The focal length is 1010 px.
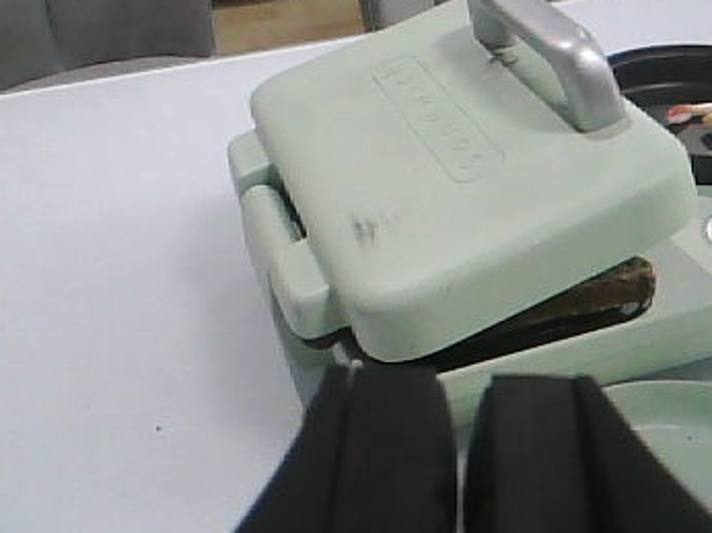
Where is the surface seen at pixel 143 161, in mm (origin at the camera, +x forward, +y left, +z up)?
(751, 153, 77)

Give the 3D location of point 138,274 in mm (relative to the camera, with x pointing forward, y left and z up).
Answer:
(624, 128, -4)

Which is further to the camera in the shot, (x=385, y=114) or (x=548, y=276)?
(x=385, y=114)

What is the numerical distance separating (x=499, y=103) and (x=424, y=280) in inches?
4.86

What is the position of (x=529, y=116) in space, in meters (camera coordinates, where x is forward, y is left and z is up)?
(0.469, -0.082, 0.071)

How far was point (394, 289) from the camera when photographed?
40.9cm

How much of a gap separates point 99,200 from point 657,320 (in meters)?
0.41

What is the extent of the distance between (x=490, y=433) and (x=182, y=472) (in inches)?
15.52

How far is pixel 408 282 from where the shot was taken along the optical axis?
40.8 centimetres

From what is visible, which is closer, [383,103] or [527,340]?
[527,340]

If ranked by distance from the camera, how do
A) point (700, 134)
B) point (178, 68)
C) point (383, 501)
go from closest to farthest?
point (383, 501) < point (700, 134) < point (178, 68)

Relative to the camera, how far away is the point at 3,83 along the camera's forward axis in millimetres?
1665

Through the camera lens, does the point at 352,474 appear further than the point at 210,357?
No

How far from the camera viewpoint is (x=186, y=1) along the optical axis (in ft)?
5.54

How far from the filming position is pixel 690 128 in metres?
0.60

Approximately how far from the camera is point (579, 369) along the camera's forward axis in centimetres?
44.6

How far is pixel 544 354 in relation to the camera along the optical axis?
1.426ft

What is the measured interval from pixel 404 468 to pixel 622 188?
1.101 feet

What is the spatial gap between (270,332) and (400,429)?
0.46m

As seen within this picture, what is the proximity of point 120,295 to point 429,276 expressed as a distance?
25.8 centimetres

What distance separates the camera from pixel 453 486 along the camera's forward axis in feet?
0.31

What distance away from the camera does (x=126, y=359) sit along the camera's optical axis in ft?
1.82

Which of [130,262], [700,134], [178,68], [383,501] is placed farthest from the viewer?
[178,68]
